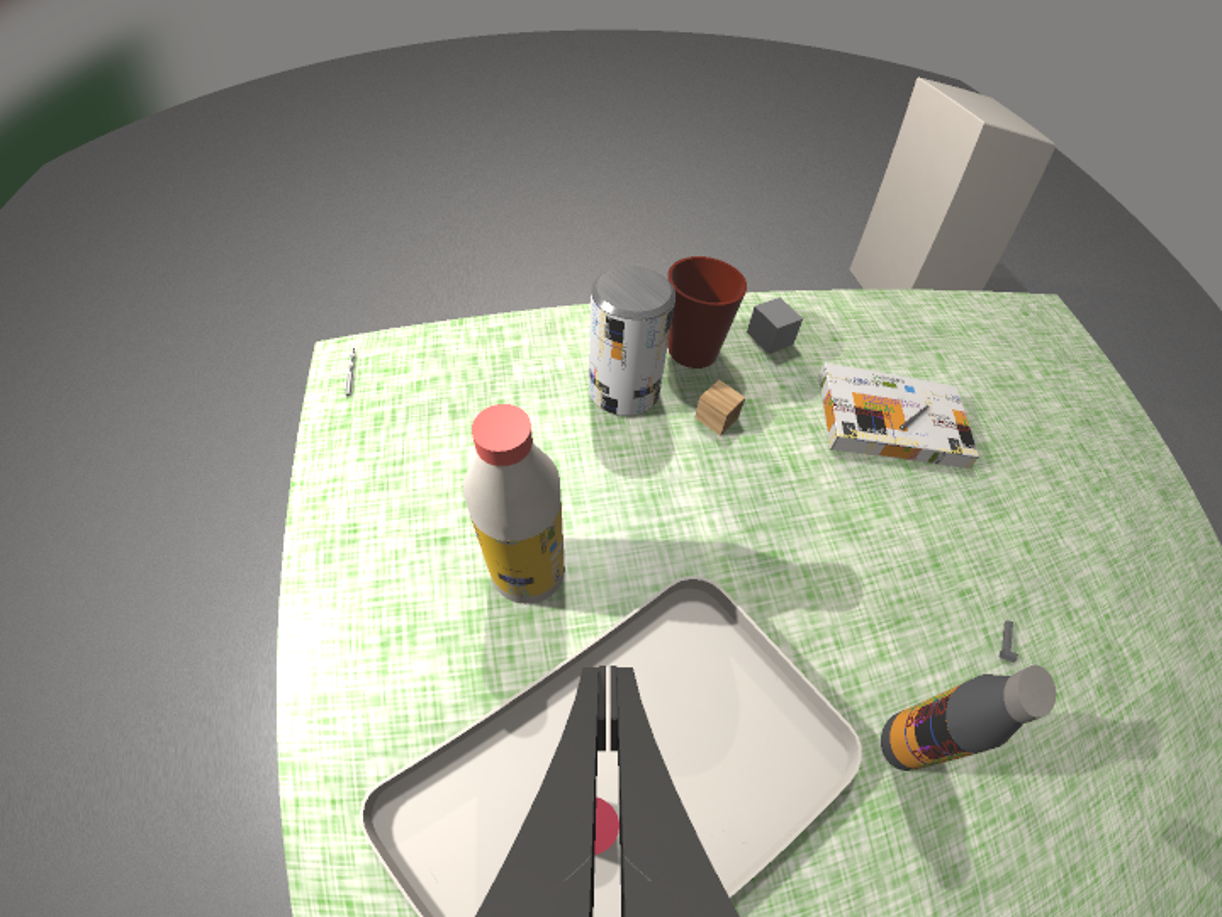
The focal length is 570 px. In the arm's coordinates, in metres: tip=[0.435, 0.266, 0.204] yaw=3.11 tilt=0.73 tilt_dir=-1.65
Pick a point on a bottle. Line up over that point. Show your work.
Bottle: at (515, 506)
Where the gripper would land if it went straight down: (590, 765)
Error right in the image ≈ -0.044 m
Error up in the image ≈ 0.123 m
Image right, in the arm's axes = (cos(yaw), sin(yaw)) = (cos(3.11), sin(3.11)) = (-1.000, 0.032)
Image up, in the arm's axes = (-sin(yaw), cos(yaw)) = (-0.032, -1.000)
Move = error right · image right + error up · image up = -0.044 · (-1.000, 0.032) + 0.123 · (-0.032, -1.000) = (0.040, -0.124) m
Target = tip + move = (0.435, 0.266) + (0.040, -0.124) = (0.475, 0.142) m
Length of the move = √(0.040² + (-0.124)²) = 0.130 m
Lined up to begin with (within 0.02 m)? 0.130 ≥ 0.02, so no
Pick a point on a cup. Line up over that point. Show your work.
Cup: at (700, 318)
Where the gripper would land if it went straight down: (590, 765)
Error right in the image ≈ 0.088 m
Error up in the image ≈ 0.352 m
Image right, in the arm's axes = (cos(yaw), sin(yaw)) = (cos(3.11), sin(3.11)) = (-1.000, 0.032)
Image up, in the arm's axes = (-sin(yaw), cos(yaw)) = (-0.032, -1.000)
Move = error right · image right + error up · image up = 0.088 · (-1.000, 0.032) + 0.352 · (-0.032, -1.000) = (-0.099, -0.349) m
Target = tip + move = (0.435, 0.266) + (-0.099, -0.349) = (0.336, -0.083) m
Length of the move = √((-0.099)² + (-0.349)²) = 0.363 m
Lined up to begin with (within 0.02 m)? 0.363 ≥ 0.02, so no
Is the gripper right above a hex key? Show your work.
Hex key: at (1007, 642)
Where the gripper would land if it went straight down: (590, 765)
Error right in the image ≈ 0.348 m
Error up in the image ≈ 0.066 m
Image right, in the arm's axes = (cos(yaw), sin(yaw)) = (cos(3.11), sin(3.11)) = (-1.000, 0.032)
Image up, in the arm's axes = (-sin(yaw), cos(yaw)) = (-0.032, -1.000)
Move = error right · image right + error up · image up = 0.348 · (-1.000, 0.032) + 0.066 · (-0.032, -1.000) = (-0.350, -0.055) m
Target = tip + move = (0.435, 0.266) + (-0.350, -0.055) = (0.085, 0.211) m
Length of the move = √((-0.350)² + (-0.055)²) = 0.354 m
Lined up (within 0.02 m)? 0.354 ≥ 0.02, so no
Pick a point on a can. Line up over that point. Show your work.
Can: at (628, 338)
Where the gripper would land if it went straight down: (590, 765)
Error right in the image ≈ 0.022 m
Error up in the image ≈ 0.293 m
Image right, in the arm's axes = (cos(yaw), sin(yaw)) = (cos(3.11), sin(3.11)) = (-1.000, 0.032)
Image up, in the arm's axes = (-sin(yaw), cos(yaw)) = (-0.032, -1.000)
Move = error right · image right + error up · image up = 0.022 · (-1.000, 0.032) + 0.293 · (-0.032, -1.000) = (-0.031, -0.292) m
Target = tip + move = (0.435, 0.266) + (-0.031, -0.292) = (0.404, -0.026) m
Length of the move = √((-0.031)² + (-0.292)²) = 0.294 m
Lined up to begin with (within 0.02 m)? 0.294 ≥ 0.02, so no
